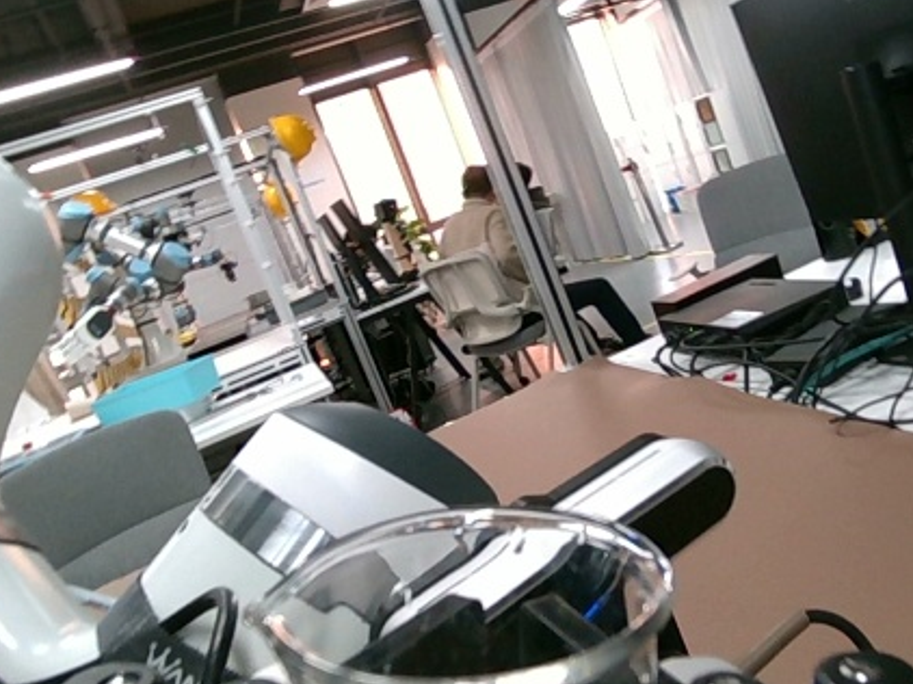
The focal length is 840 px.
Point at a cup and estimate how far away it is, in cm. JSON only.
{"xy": [464, 650], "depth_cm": 13.2}
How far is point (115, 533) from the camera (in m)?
1.97
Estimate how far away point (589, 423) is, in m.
1.10
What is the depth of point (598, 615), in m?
0.14
